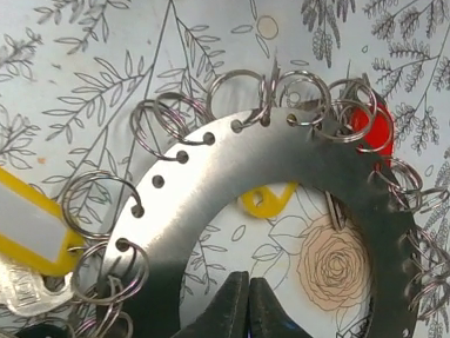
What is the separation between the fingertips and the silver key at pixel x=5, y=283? Approximately 0.073 meters
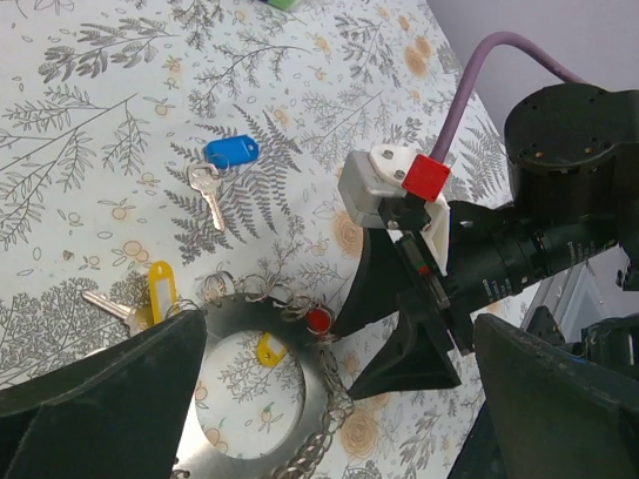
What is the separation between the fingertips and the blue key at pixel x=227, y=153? Approximately 0.246 meters
